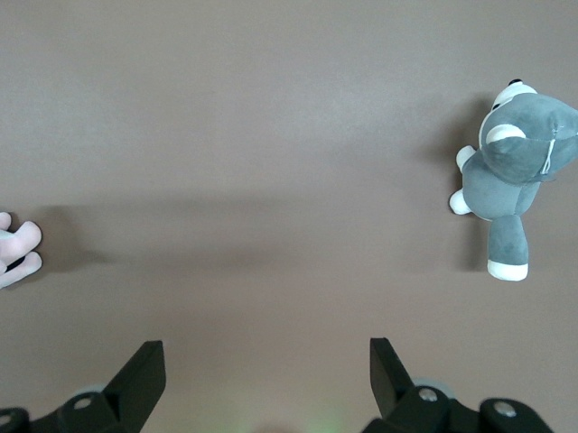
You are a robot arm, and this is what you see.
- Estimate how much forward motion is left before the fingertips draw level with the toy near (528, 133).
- 10.7 inches
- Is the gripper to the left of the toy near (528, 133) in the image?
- yes
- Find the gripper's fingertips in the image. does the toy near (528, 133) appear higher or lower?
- higher
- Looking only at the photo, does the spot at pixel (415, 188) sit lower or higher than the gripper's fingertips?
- higher
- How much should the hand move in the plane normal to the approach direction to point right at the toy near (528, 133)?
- right by 11.9 inches and up by 5.2 inches
